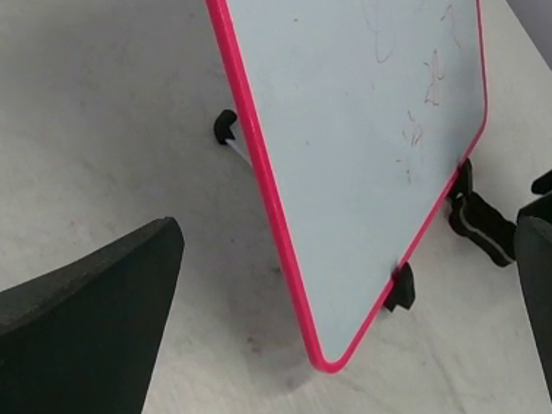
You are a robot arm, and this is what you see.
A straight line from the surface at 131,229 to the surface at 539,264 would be 0.235 m long.
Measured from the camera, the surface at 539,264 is 0.127 m away.
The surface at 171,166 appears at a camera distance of 0.348 m.
